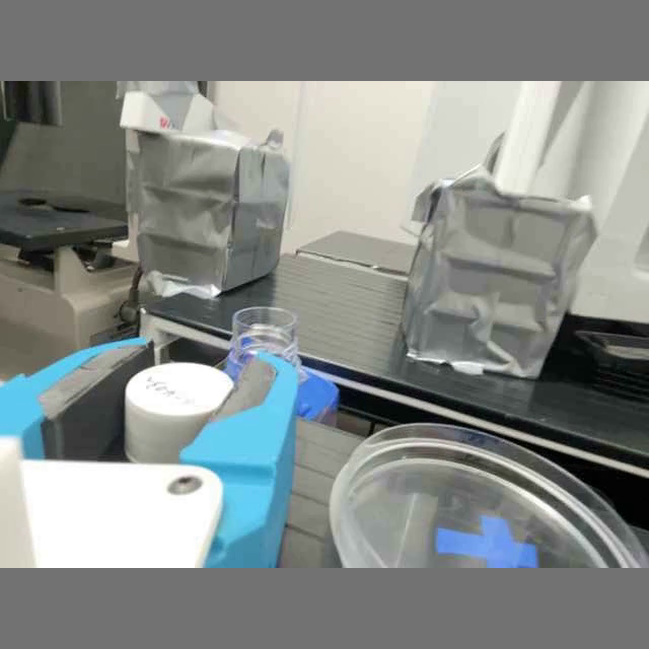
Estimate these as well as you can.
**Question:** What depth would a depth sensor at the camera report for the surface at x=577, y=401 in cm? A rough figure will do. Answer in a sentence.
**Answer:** The surface at x=577, y=401 lies at roughly 28 centimeters from the camera.

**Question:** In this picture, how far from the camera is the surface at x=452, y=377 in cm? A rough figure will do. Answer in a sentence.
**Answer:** The camera sees the surface at x=452, y=377 at a depth of 28 centimeters.

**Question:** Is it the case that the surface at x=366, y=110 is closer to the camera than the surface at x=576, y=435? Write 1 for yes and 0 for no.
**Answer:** 0

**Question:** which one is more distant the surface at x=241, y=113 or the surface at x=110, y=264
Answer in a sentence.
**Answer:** Comparing the surface at x=241, y=113 with the surface at x=110, y=264, the object at greater depth is the surface at x=241, y=113.

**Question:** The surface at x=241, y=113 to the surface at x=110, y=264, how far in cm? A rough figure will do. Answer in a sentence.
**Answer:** The straight-line distance between the surface at x=241, y=113 and the surface at x=110, y=264 is 87 centimeters.

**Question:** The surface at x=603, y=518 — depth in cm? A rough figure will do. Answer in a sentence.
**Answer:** In camera coordinates, the surface at x=603, y=518 has a depth of 16 centimeters.

